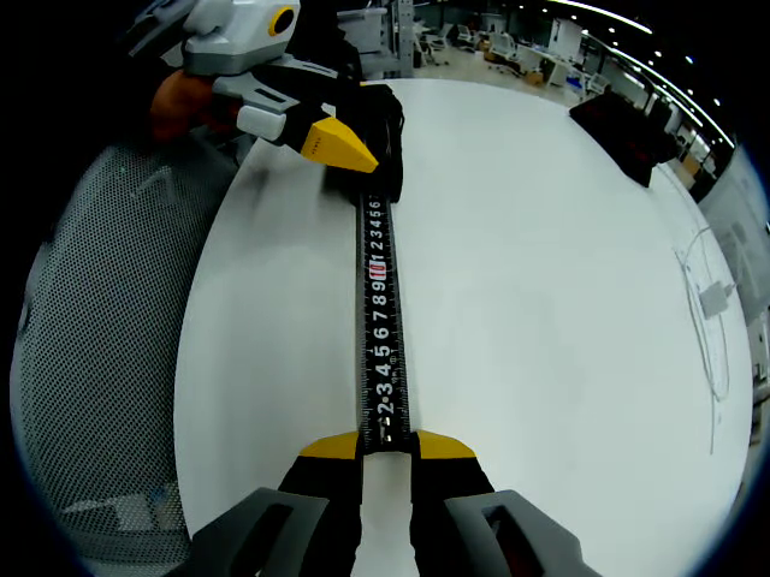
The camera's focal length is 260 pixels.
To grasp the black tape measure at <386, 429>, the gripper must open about 22mm.
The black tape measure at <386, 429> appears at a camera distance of 107mm.
